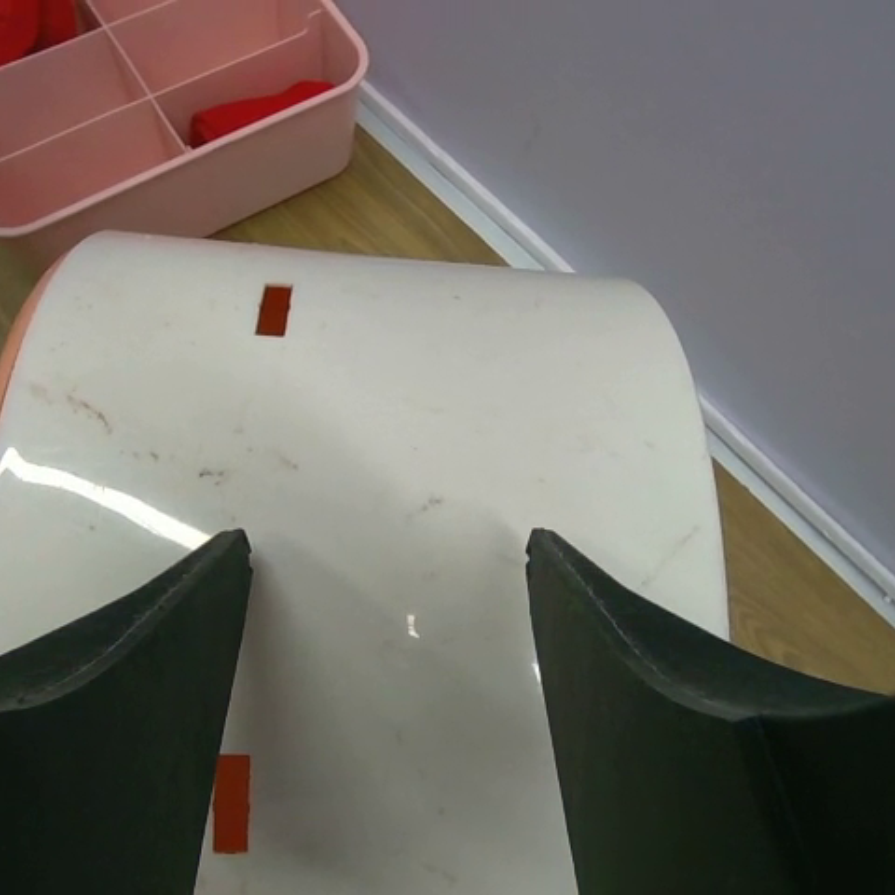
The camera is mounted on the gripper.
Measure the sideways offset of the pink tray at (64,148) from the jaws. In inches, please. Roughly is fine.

left 7 inches

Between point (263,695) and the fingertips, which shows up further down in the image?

point (263,695)

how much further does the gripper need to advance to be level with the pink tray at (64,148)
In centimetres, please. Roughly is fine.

~31 centimetres

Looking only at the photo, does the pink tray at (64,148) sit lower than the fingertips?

no

